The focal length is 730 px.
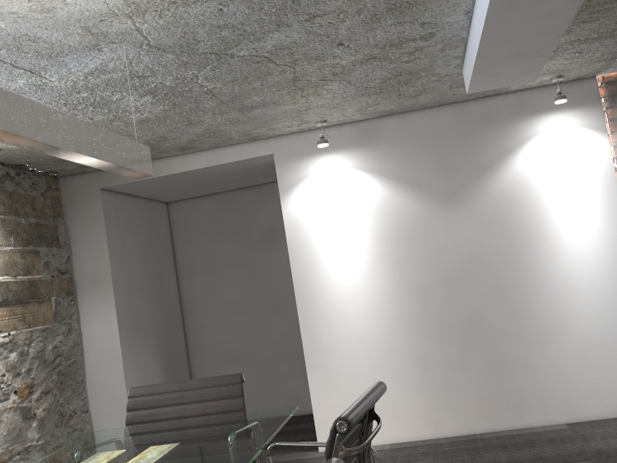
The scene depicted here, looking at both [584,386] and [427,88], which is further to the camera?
[584,386]

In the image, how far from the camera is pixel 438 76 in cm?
407

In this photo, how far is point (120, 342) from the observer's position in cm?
517

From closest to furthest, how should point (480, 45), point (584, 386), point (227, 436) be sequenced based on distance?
point (227, 436) < point (480, 45) < point (584, 386)

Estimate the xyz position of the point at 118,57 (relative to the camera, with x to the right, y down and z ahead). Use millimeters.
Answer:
(-769, -704, 2927)

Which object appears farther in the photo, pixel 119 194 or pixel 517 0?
pixel 119 194

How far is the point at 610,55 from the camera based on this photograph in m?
4.21

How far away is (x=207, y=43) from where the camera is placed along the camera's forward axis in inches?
115

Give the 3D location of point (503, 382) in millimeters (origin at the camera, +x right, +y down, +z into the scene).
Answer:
(1252, 969, 4734)

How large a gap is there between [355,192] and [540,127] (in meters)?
1.28

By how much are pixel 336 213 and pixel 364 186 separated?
0.26 meters

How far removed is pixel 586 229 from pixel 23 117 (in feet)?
12.4

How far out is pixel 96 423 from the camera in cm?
517

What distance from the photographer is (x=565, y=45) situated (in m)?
3.83

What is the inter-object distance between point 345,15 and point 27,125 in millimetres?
1419

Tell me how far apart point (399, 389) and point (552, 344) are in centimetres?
102

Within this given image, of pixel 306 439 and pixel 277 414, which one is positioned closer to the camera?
pixel 277 414

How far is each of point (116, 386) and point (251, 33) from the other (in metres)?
3.15

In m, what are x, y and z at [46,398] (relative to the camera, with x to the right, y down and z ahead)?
(-1.65, 1.05, 4.60)

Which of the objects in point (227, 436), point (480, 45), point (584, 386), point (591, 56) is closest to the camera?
point (227, 436)

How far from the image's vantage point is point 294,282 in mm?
4975

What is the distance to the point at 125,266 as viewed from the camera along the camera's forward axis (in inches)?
215

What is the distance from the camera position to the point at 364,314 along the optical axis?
4.89m
